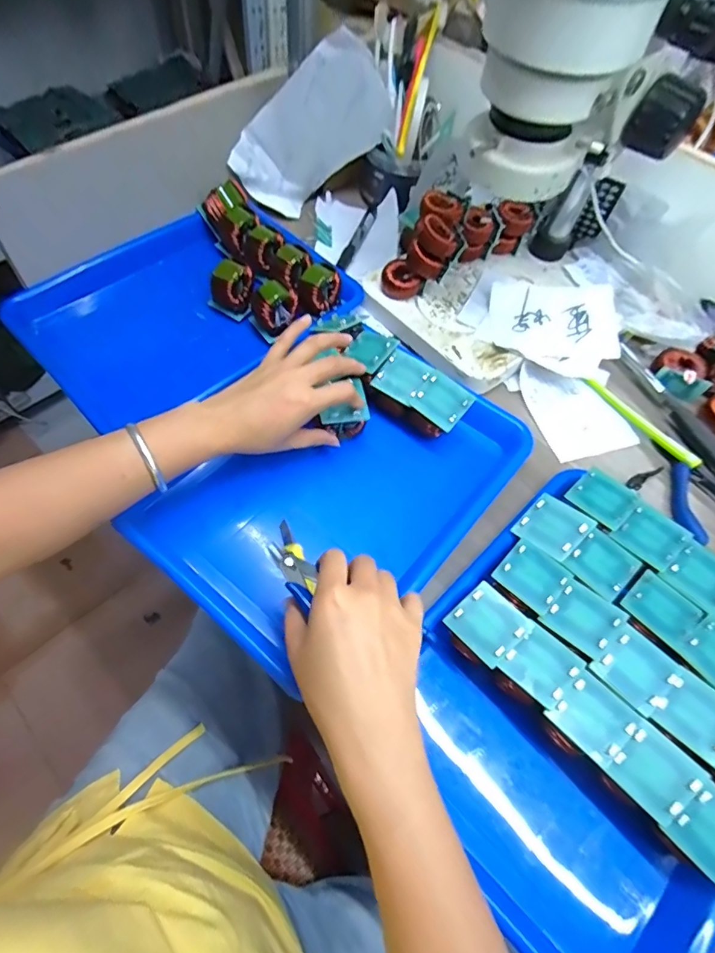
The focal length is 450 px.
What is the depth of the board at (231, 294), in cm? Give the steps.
Endpoints: (231, 259), (231, 319)
Actual size: about 6.6 cm
Size in pixels = 319 - 259 = 60 px
Depth = focal length * actual size / size in pixels = 450 * 6.6 / 60 = 49.5 cm
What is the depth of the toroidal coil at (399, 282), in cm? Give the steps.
Endpoints: (380, 279), (423, 279)
Actual size: about 4.8 cm
Size in pixels = 423 - 380 = 43 px
Depth = focal length * actual size / size in pixels = 450 * 4.8 / 43 = 50.2 cm
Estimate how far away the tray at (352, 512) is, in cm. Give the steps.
Endpoints: (220, 628), (489, 401)
Actual size: about 31.8 cm
Size in pixels = sqrt((489 - 220)^2 + (628 - 401)^2) = 352 px
Depth = focal length * actual size / size in pixels = 450 * 31.8 / 352 = 40.7 cm
